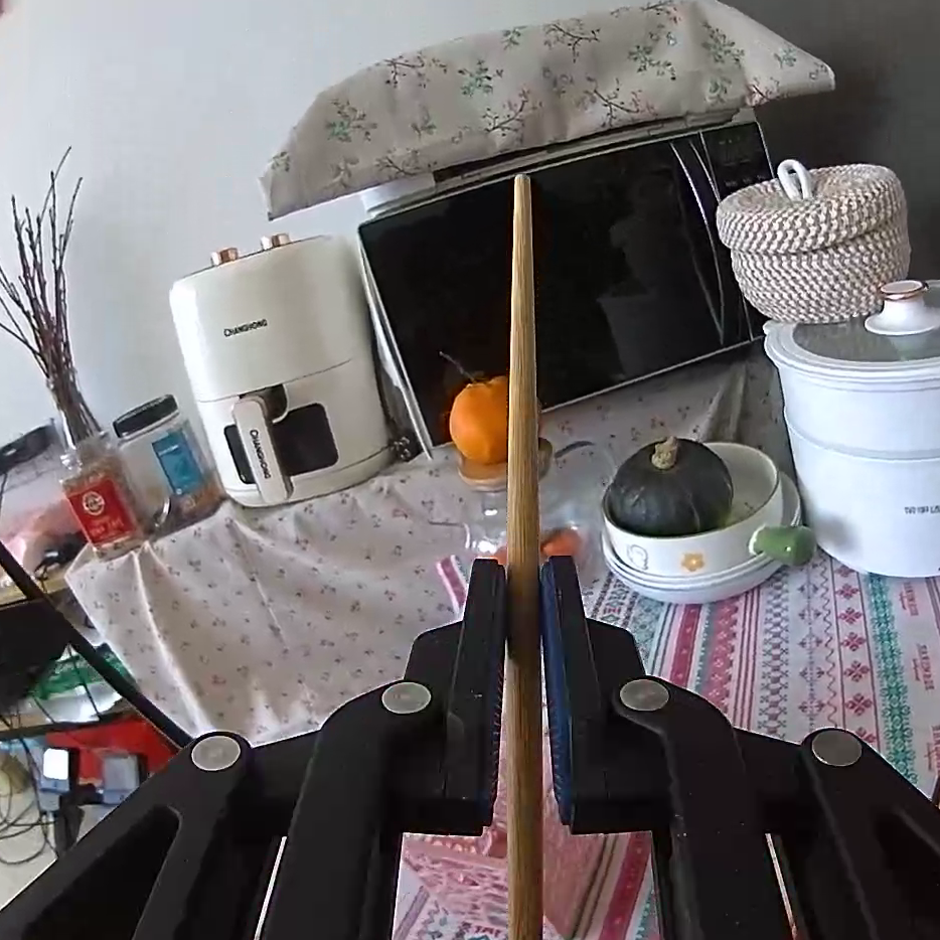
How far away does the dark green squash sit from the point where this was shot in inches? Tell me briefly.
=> Estimated at 18.0 inches.
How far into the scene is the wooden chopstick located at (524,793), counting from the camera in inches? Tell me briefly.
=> Estimated at 4.2 inches.
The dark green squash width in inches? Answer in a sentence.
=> I'd say 3.9 inches.
